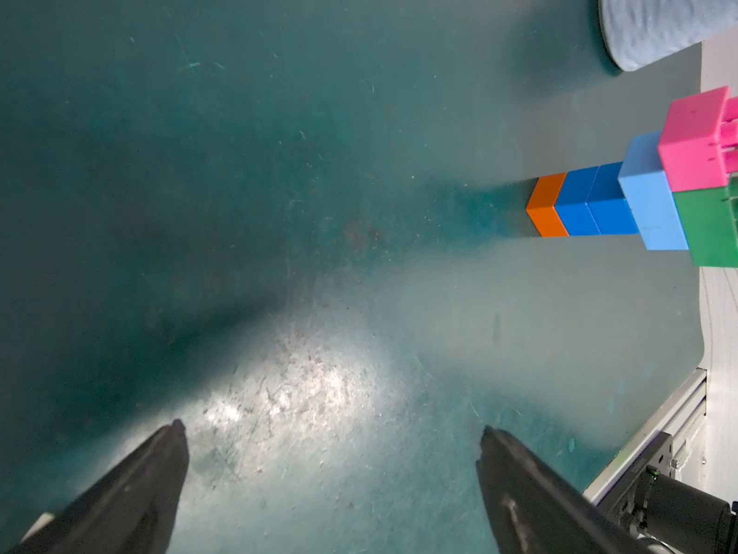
If you slide a card upward over the picture from the bottom, which of the light blue block at <646, 198> or the pale blue mug at <666, 29> disappears sooner?
the light blue block

If a loop walks image rows from top to bottom, which of the pale blue mug at <666, 29> or the light blue block at <646, 198> does it hit last?
the light blue block

